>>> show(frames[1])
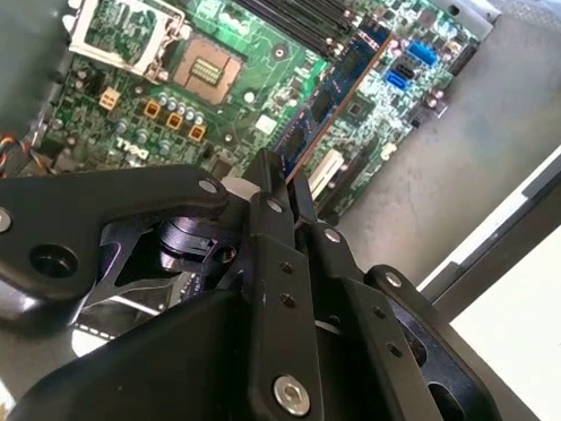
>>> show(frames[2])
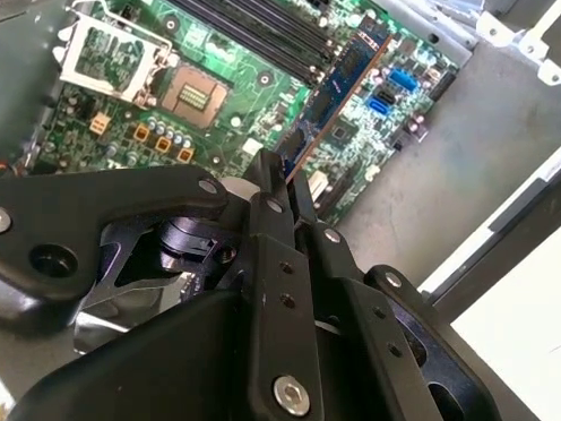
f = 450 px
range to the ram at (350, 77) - 144 millimetres
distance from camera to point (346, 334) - 89 millimetres
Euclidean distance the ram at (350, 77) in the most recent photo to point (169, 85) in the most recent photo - 208 millimetres
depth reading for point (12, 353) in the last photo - 63 millimetres
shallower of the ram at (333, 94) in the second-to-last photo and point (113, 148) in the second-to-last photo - the ram at (333, 94) in the second-to-last photo
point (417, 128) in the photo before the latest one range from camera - 348 millimetres
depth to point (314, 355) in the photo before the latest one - 74 millimetres
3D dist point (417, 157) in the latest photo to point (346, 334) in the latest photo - 270 millimetres
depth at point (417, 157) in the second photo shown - 336 millimetres
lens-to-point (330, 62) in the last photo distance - 305 millimetres
